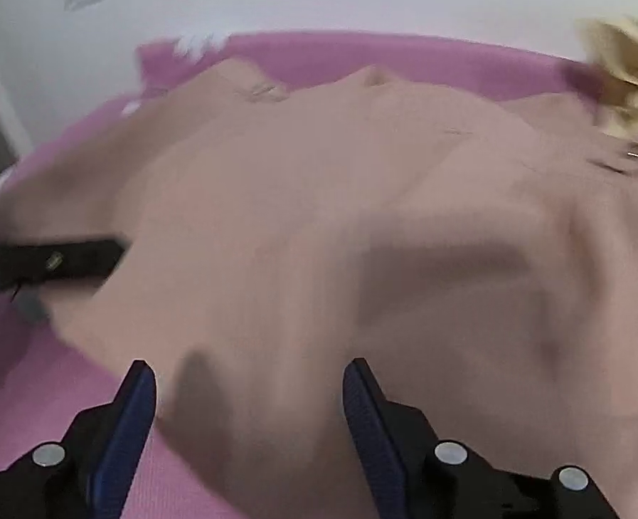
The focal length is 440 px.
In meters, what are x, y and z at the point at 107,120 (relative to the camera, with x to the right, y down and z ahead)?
(-0.236, -0.161, 0.440)

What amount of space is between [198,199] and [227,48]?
0.353 metres

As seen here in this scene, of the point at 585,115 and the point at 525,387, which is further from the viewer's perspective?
the point at 585,115

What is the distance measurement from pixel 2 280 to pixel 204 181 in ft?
0.355

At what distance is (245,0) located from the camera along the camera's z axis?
430mm

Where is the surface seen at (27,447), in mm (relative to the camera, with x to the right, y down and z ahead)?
(-137, 92, 163)

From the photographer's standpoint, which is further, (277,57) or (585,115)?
(277,57)

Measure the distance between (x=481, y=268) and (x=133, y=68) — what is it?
25.80 inches

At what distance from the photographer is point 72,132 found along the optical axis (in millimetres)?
445

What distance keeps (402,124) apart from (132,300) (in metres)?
0.167

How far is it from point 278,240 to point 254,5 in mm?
378

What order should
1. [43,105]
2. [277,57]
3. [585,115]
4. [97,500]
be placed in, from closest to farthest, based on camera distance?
[97,500], [585,115], [277,57], [43,105]

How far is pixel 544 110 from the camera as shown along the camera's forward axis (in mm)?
228

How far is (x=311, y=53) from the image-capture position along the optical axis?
41.6 centimetres

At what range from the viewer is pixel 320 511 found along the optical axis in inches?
4.55

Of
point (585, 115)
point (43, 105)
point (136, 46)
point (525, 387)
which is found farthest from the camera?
point (43, 105)

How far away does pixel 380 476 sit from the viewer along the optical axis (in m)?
0.084

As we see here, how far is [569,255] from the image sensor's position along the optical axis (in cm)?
15.6

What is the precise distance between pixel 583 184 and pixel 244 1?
0.416 meters

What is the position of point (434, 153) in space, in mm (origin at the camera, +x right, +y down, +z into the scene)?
(59, -52, 210)

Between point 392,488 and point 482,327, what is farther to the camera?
point 482,327

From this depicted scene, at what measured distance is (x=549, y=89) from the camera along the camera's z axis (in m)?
0.300

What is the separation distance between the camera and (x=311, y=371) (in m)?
0.142
